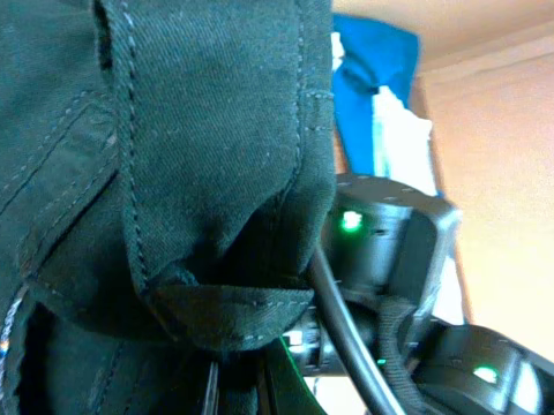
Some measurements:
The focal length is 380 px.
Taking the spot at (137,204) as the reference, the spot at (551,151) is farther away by 58.2 cm.
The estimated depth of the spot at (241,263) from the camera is 9.5 cm.
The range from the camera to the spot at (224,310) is 7.8 cm.
